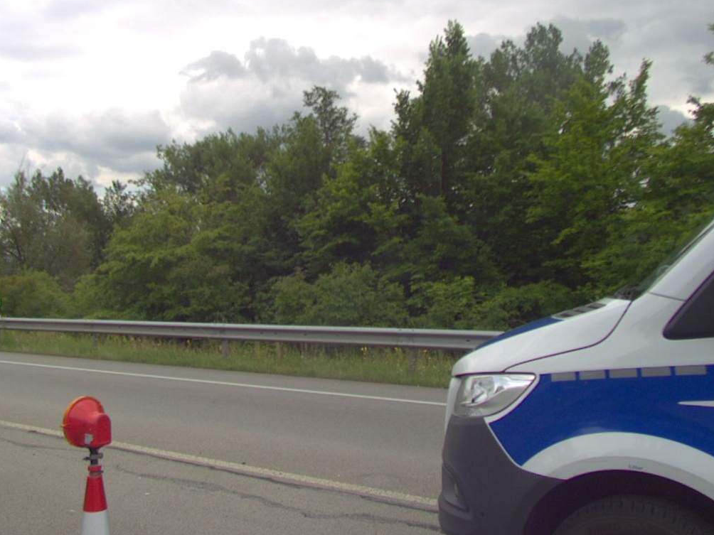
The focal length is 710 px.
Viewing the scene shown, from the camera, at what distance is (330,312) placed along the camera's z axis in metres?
16.1

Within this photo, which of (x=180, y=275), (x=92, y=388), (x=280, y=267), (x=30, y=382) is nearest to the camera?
(x=92, y=388)

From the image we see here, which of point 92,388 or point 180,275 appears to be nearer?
point 92,388

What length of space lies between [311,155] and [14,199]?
37911 mm

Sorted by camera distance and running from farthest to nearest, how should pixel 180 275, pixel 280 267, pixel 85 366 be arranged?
pixel 280 267 → pixel 180 275 → pixel 85 366

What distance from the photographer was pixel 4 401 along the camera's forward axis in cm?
913

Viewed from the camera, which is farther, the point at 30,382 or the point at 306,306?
the point at 306,306

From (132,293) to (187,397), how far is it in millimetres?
12957

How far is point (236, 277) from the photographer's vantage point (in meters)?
23.0

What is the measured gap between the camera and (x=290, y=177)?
21238 mm

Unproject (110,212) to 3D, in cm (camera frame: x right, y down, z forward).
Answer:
(-2769, -614, 7695)

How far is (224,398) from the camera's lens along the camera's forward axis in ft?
30.8

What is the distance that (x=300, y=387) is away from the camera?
1059 cm

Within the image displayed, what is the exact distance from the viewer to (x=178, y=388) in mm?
10332

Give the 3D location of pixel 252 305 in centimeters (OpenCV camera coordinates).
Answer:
(-331, 116, 2224)

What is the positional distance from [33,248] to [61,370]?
4023cm

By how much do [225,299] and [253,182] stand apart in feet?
16.5

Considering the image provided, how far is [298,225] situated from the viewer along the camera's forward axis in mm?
21056

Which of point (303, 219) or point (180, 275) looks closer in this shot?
point (180, 275)

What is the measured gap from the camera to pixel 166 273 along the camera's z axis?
792 inches

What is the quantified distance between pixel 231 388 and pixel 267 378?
1318 mm

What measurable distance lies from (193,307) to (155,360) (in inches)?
193

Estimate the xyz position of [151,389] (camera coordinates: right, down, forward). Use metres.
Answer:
(-3.03, 1.76, 10.18)
